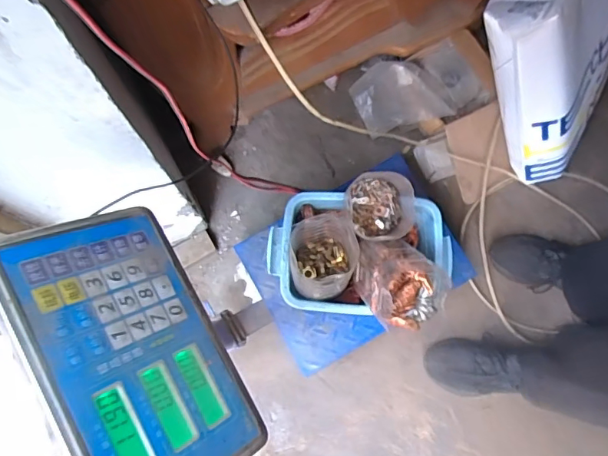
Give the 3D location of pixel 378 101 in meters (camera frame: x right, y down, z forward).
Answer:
(0.154, -0.260, 1.006)

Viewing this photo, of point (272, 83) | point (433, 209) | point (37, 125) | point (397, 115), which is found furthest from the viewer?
point (397, 115)

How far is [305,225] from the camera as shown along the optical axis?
27.87 inches

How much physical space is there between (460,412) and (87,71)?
0.899 m

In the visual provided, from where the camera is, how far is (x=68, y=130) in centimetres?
46.2

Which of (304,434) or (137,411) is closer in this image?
(137,411)

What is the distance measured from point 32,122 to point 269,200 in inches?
25.07

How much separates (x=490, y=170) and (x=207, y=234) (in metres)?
0.610

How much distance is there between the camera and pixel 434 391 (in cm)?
97.4

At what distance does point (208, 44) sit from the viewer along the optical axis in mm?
715

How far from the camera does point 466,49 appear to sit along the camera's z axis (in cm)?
104.5

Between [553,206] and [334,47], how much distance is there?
59.6 cm

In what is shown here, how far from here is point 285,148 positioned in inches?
41.92

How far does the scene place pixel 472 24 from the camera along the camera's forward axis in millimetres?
1019

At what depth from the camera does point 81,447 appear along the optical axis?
0.326m

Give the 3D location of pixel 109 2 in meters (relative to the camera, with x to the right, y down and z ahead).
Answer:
(-0.228, -0.264, 0.572)

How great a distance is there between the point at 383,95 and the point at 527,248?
0.438 meters

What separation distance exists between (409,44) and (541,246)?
49.8 centimetres

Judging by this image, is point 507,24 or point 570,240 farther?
point 570,240

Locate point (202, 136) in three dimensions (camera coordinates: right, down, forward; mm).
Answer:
(-198, -179, 952)

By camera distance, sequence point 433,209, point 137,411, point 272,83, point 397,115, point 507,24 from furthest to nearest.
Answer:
point 397,115 → point 272,83 → point 433,209 → point 507,24 → point 137,411

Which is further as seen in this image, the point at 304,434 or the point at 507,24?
the point at 304,434

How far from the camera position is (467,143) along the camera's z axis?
98.2cm
